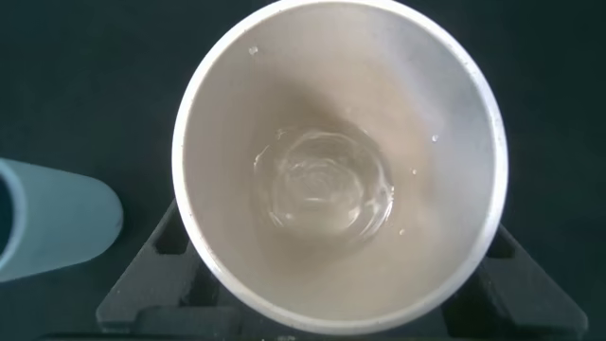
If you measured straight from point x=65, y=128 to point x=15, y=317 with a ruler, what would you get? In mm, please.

Just about 156mm.

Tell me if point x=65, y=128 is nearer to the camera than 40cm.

Yes.

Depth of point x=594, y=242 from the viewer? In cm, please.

Close to 24.1cm.

